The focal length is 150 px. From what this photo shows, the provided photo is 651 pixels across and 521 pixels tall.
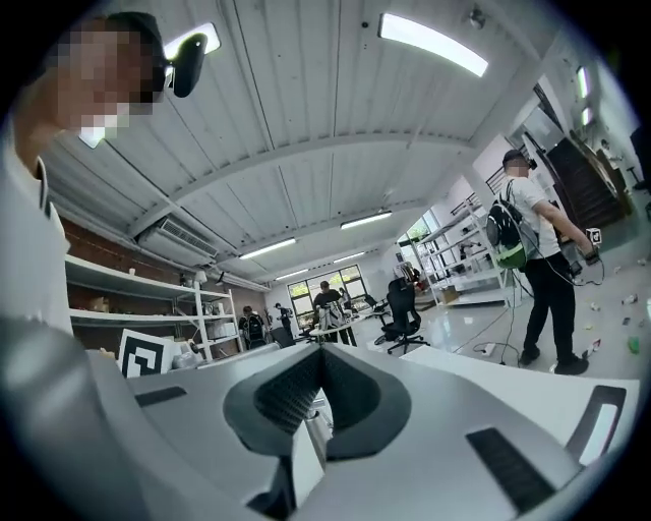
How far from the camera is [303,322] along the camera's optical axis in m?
4.523

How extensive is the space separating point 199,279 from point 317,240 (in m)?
2.899

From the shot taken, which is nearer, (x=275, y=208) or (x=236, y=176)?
(x=236, y=176)

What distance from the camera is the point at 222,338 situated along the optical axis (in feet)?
7.691

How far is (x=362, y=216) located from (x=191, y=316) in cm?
381.6

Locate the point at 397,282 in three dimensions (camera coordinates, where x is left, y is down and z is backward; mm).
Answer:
(-1082, 203, -2064)

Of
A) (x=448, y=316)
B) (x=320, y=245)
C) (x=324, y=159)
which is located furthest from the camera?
(x=320, y=245)

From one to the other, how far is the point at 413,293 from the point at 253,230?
119.87 inches

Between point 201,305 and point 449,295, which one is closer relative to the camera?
point 201,305

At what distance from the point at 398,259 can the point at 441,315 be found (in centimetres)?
246.0

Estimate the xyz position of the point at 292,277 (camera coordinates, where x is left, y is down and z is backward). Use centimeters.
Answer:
(91.2, 28.8, -479.7)

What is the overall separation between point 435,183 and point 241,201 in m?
4.123

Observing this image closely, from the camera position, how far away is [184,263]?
2471 millimetres

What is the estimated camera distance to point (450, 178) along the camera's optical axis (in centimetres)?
244.8

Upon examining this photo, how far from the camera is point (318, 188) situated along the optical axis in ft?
7.802

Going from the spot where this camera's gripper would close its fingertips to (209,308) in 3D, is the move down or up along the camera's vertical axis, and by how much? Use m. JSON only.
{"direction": "down", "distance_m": 0.652}

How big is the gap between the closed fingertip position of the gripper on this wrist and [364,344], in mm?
3573

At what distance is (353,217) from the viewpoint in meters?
3.422

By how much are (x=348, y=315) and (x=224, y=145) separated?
283.3 centimetres

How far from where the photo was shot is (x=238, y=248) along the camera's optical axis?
3.243 meters

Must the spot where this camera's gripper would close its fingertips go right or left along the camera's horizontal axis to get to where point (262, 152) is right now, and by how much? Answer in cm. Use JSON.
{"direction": "left", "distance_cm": 67.7}

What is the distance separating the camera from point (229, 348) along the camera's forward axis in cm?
303.0

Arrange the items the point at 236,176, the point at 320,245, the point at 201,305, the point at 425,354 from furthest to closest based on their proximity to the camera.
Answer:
the point at 320,245 → the point at 201,305 → the point at 236,176 → the point at 425,354

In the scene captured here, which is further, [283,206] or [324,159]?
[283,206]

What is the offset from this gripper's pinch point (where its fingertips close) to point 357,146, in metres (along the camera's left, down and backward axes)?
(-0.447, -1.541, -1.455)

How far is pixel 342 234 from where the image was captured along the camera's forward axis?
4194mm

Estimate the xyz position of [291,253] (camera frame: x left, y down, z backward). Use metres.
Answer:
(0.872, -0.416, -4.419)
